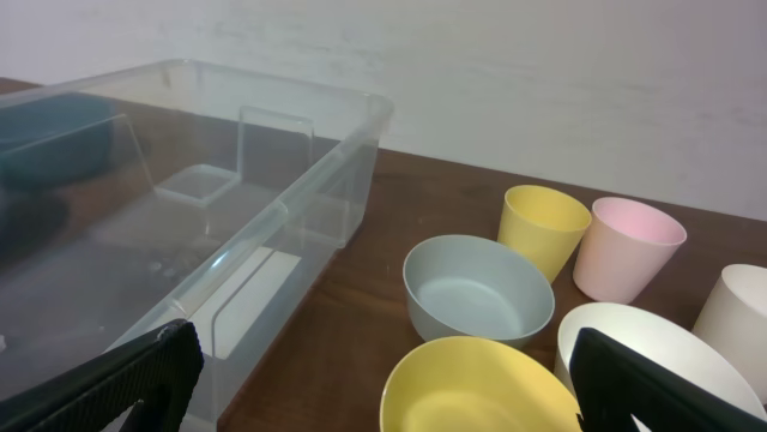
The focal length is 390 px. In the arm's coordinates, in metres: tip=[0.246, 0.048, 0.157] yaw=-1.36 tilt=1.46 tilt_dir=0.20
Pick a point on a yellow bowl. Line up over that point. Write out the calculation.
Yellow bowl: at (467, 385)
Going straight down, the gripper lands: below the picture
Error right in the picture ≈ 0.068 m
Error up in the picture ≈ 0.104 m
Picture right, in the arm's axes = (cos(yaw), sin(yaw)) = (cos(-1.36), sin(-1.36)) = (0.209, -0.978)
Picture up, in the arm's axes = (-sin(yaw), cos(yaw)) = (0.978, 0.209)
Move = error right × picture right + error up × picture up = 0.068 × (0.209, -0.978) + 0.104 × (0.978, 0.209) = (0.116, -0.045) m
New position = tip + move = (0.246, 0.048) + (0.116, -0.045) = (0.362, 0.003) m
Length of the move = √(0.116² + (-0.045)²) = 0.124 m
Lined up before moving (within 0.02 m)? 0.124 ≥ 0.02, so no
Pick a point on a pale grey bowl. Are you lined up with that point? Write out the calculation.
Pale grey bowl: at (481, 294)
Going straight down, the gripper lands: below the picture
Error right in the picture ≈ 0.101 m
Error up in the picture ≈ 0.206 m
Picture right, in the arm's axes = (cos(yaw), sin(yaw)) = (cos(-1.36), sin(-1.36)) = (0.209, -0.978)
Picture up, in the arm's axes = (-sin(yaw), cos(yaw)) = (0.978, 0.209)
Move = error right × picture right + error up × picture up = 0.101 × (0.209, -0.978) + 0.206 × (0.978, 0.209) = (0.223, -0.056) m
New position = tip + move = (0.246, 0.048) + (0.223, -0.056) = (0.469, -0.008) m
Length of the move = √(0.223² + (-0.056)²) = 0.230 m
Lined up (within 0.02 m)? 0.230 ≥ 0.02, so no
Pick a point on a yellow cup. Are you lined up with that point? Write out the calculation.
Yellow cup: at (555, 214)
Going straight down, the gripper lands: below the picture
Error right in the picture ≈ 0.175 m
Error up in the picture ≈ 0.259 m
Picture right, in the arm's axes = (cos(yaw), sin(yaw)) = (cos(-1.36), sin(-1.36)) = (0.209, -0.978)
Picture up, in the arm's axes = (-sin(yaw), cos(yaw)) = (0.978, 0.209)
Move = error right × picture right + error up × picture up = 0.175 × (0.209, -0.978) + 0.259 × (0.978, 0.209) = (0.290, -0.117) m
New position = tip + move = (0.246, 0.048) + (0.290, -0.117) = (0.536, -0.069) m
Length of the move = √(0.290² + (-0.117)²) = 0.313 m
Lined up (within 0.02 m)? 0.313 ≥ 0.02, so no
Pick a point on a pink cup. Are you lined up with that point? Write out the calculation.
Pink cup: at (648, 228)
Going straight down, the gripper lands: below the picture
Error right in the picture ≈ 0.254 m
Error up in the picture ≈ 0.238 m
Picture right, in the arm's axes = (cos(yaw), sin(yaw)) = (cos(-1.36), sin(-1.36)) = (0.209, -0.978)
Picture up, in the arm's axes = (-sin(yaw), cos(yaw)) = (0.978, 0.209)
Move = error right × picture right + error up × picture up = 0.254 × (0.209, -0.978) + 0.238 × (0.978, 0.209) = (0.286, -0.199) m
New position = tip + move = (0.246, 0.048) + (0.286, -0.199) = (0.532, -0.151) m
Length of the move = √(0.286² + (-0.199)²) = 0.348 m
Lined up (within 0.02 m)? 0.348 ≥ 0.02, so no
